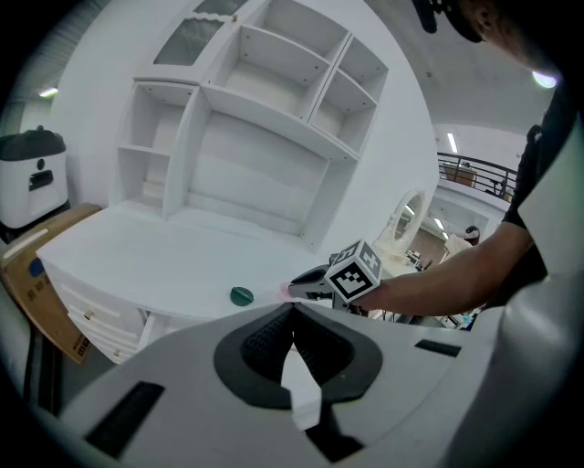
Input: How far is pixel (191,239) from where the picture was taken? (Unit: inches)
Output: In camera coordinates, pixel (191,239) has a depth of 16.2 inches.
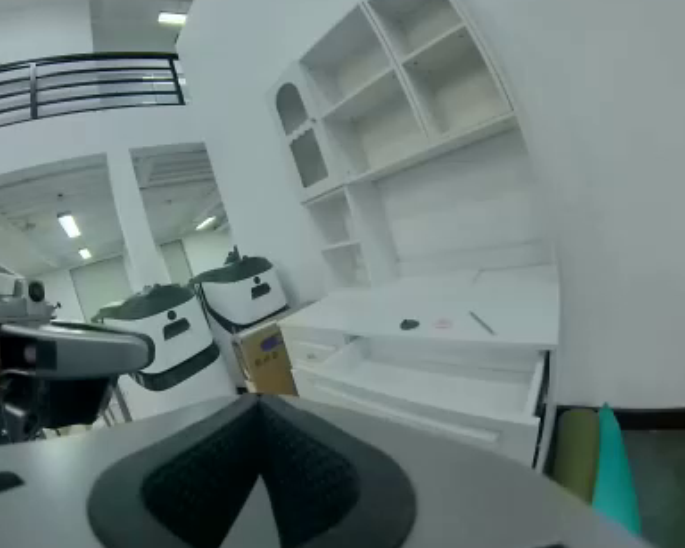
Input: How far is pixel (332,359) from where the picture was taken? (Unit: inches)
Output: In camera coordinates, pixel (332,359) has a depth of 33.1 inches.
